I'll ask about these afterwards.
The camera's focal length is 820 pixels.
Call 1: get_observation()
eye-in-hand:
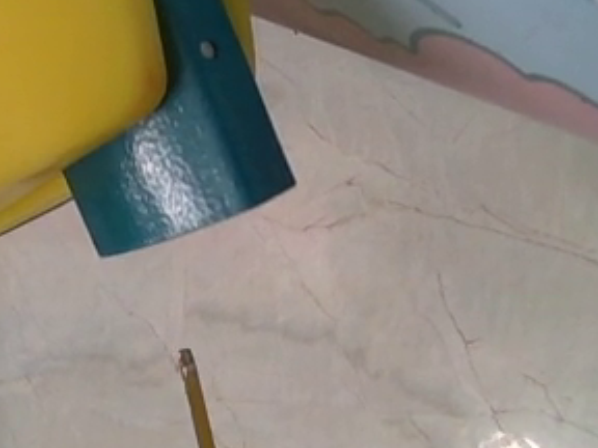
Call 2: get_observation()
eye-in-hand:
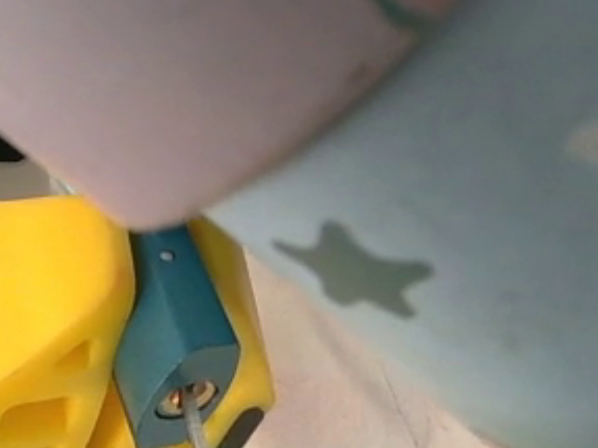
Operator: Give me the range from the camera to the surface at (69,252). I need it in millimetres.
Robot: Roughly 102 millimeters.
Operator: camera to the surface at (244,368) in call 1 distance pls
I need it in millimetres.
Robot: Roughly 222 millimeters.
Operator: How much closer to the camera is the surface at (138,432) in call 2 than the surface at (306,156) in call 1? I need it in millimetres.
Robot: 103 millimeters.
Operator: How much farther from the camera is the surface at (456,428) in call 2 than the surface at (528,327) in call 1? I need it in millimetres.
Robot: 59 millimeters.
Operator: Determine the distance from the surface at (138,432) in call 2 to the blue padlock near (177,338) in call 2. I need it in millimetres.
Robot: Roughly 18 millimeters.
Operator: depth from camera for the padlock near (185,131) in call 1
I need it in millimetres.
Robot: Roughly 74 millimeters.
